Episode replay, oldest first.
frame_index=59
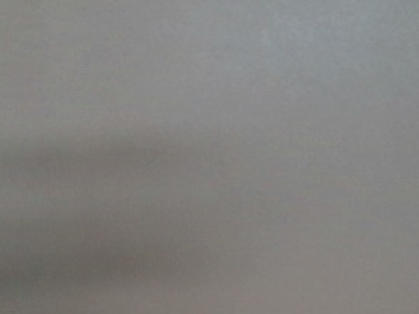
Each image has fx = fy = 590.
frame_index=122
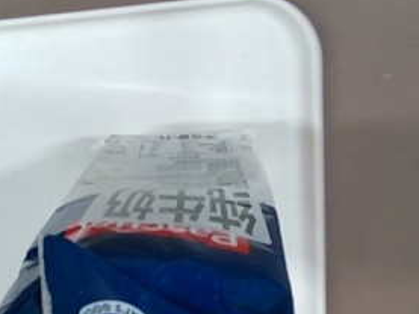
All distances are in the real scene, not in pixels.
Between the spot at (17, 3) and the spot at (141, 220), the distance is 20.5 cm.
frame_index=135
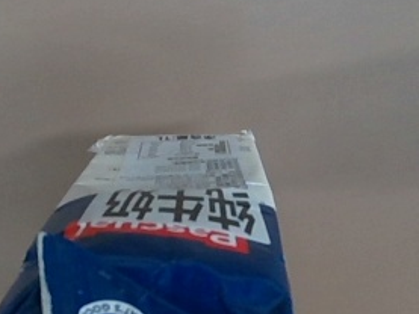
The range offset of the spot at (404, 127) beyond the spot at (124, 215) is 25.1 cm.
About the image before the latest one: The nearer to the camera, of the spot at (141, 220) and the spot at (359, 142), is the spot at (141, 220).
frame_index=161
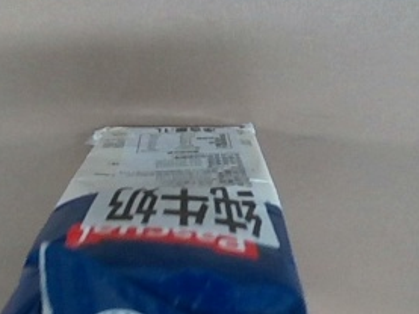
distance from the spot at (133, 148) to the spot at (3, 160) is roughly 9.3 cm
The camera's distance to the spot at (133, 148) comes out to 21.8 cm.
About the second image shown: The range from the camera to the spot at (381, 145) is 32.5 cm.
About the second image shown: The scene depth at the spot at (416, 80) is 31.6 cm.
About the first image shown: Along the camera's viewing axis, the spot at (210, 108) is 53.1 cm out.
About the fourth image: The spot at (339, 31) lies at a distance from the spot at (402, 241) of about 10.7 cm.
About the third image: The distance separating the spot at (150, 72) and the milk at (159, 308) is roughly 28.7 cm.
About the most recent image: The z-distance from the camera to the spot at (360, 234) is 28.7 cm.
